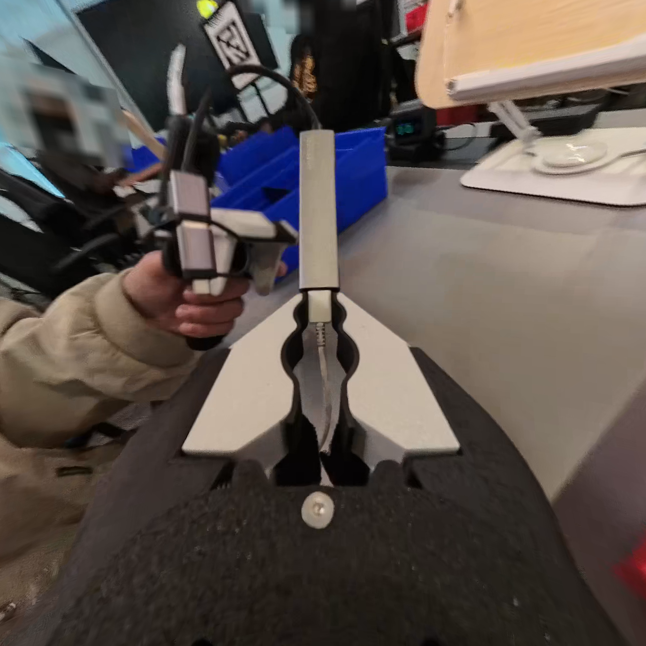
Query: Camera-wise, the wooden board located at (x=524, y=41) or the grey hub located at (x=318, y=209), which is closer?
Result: The grey hub.
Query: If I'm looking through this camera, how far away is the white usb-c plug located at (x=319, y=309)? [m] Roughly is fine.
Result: The white usb-c plug located at (x=319, y=309) sits about 0.14m away.
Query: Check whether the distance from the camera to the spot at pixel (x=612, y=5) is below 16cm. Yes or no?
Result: No
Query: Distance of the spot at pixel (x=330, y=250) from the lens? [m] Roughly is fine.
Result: 0.14m from the camera.
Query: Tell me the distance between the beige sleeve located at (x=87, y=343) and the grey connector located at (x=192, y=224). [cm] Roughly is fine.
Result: Around 17cm, point to point.
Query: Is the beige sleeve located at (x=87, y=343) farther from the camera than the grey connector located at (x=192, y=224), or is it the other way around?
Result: The more distant is the beige sleeve.
